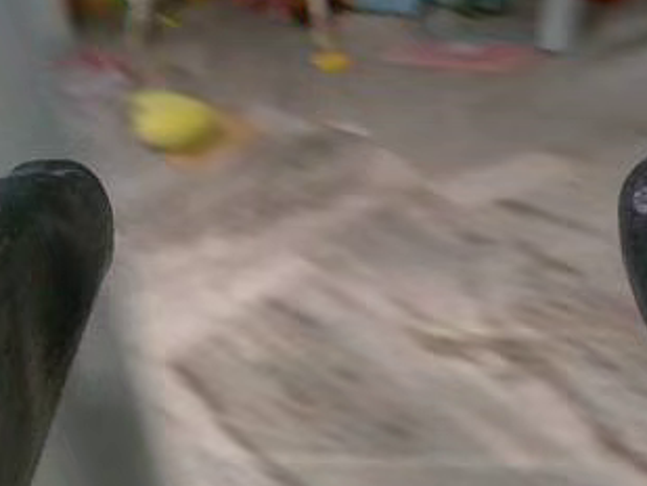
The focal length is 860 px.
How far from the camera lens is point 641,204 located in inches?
3.74

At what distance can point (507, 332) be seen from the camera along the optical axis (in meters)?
1.209

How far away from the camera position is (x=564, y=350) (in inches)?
46.22

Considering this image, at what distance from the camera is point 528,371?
3.769ft

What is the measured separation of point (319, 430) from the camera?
42.66 inches

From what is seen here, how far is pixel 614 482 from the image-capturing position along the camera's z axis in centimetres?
100.7
